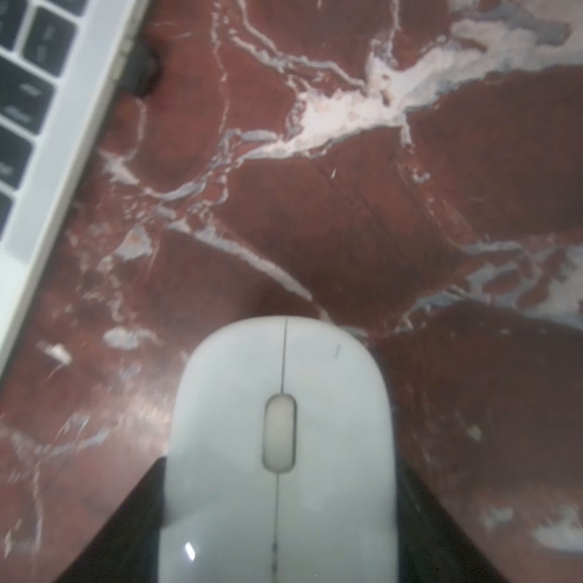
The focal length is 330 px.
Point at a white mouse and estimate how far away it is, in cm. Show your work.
Location: (280, 472)
Edge pixels: (168, 449), (393, 449)
Apparent size = 393 - 168 = 225 px
Physical size ≈ 5.4 cm
Distance = focal length * physical size / apparent size = 330 * 5.4 / 225 = 7.9 cm
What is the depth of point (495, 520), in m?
0.103
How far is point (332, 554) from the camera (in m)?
0.070
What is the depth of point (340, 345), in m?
0.085
